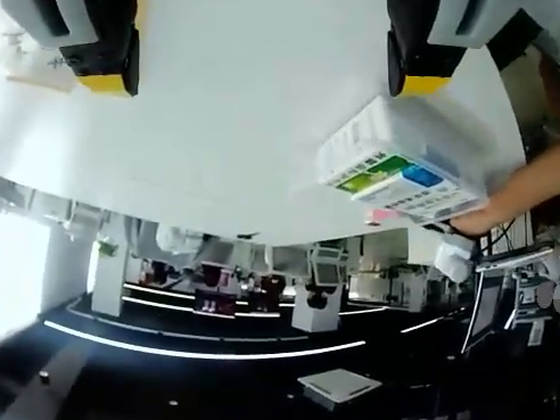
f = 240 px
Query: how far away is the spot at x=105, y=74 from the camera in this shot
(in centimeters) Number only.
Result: 6.6
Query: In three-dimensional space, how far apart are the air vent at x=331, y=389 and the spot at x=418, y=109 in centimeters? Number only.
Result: 366.4
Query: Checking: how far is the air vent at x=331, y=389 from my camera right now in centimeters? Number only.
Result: 266.6
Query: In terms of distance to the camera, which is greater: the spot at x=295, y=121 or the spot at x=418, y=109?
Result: spot at x=295, y=121
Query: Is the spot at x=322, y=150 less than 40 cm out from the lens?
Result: yep
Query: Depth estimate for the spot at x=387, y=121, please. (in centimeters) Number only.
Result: 18.4
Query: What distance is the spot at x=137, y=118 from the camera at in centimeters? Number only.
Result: 25.9
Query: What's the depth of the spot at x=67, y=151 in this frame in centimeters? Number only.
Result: 35.4
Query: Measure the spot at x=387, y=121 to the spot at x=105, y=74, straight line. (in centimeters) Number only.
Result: 20.2
